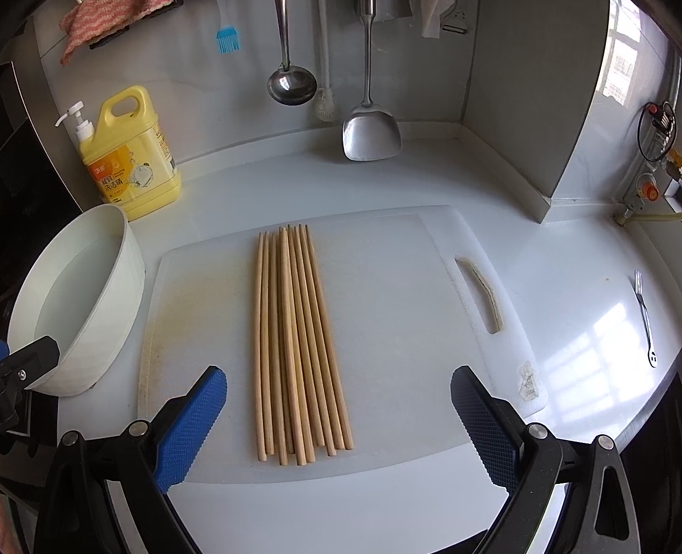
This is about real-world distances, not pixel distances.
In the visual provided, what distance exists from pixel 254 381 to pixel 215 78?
443 mm

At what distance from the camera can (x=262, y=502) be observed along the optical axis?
161mm

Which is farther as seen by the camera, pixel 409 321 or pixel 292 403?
pixel 409 321

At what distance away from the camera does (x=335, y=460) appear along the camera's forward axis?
18.1 centimetres

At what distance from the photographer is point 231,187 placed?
413mm

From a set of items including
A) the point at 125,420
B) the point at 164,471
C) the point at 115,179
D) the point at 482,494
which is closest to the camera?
the point at 164,471

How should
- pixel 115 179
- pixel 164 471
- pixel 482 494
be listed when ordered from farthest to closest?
pixel 115 179 → pixel 482 494 → pixel 164 471

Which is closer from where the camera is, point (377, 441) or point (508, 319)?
point (377, 441)

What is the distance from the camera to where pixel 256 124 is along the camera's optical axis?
1.380 ft

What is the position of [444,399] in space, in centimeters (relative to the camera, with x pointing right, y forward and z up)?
(8.7, 20.7, -10.1)

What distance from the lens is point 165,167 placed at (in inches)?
14.09

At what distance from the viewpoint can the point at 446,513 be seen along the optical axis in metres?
0.150

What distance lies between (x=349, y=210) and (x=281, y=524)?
1.151ft

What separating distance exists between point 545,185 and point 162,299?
0.550m

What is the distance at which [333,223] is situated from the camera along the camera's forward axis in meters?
0.330

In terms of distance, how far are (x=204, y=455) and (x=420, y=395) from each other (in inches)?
7.59

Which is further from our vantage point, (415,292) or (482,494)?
(415,292)

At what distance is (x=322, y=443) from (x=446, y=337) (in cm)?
14.4

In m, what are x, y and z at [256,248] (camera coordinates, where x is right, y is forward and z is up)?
(-0.097, 0.312, 0.033)

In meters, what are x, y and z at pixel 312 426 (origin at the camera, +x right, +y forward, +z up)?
(-0.022, 0.196, -0.116)

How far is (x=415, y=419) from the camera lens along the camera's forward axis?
19.9cm

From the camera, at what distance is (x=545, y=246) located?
1.064ft

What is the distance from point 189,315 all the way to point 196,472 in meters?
0.159
